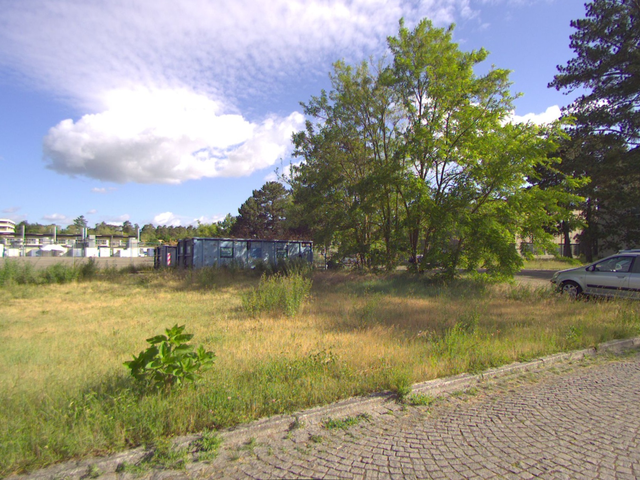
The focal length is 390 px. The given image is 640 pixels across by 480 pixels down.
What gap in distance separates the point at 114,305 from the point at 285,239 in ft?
37.6

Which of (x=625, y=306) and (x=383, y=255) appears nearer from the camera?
(x=625, y=306)

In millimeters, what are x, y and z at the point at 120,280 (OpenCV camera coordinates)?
(-7109, 1391, 13776)

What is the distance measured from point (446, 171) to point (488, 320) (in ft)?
29.0

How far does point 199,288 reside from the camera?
500 inches

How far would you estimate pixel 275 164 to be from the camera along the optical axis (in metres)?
21.4

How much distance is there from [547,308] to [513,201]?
3.84 m

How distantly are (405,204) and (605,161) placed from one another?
20761 mm

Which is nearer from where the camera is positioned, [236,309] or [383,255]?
[236,309]

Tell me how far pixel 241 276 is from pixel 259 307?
310 inches

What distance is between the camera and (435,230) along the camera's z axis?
43.7ft

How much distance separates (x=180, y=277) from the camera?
1475cm

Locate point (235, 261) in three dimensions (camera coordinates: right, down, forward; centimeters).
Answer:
(-385, 95, 1785)

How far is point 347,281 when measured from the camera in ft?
44.8

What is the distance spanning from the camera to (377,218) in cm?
1817

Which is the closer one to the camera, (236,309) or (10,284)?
(236,309)

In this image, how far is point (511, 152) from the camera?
11.9 metres

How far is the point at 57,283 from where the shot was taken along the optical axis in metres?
12.7

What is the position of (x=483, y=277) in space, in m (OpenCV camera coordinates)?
(5.65, 1.24, 13.89)

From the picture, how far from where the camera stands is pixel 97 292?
11.7 metres

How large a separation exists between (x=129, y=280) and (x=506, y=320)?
40.2 feet

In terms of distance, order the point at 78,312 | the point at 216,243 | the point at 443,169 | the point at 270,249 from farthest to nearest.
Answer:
the point at 270,249, the point at 216,243, the point at 443,169, the point at 78,312

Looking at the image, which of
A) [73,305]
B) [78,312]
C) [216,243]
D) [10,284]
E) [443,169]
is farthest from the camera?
[216,243]
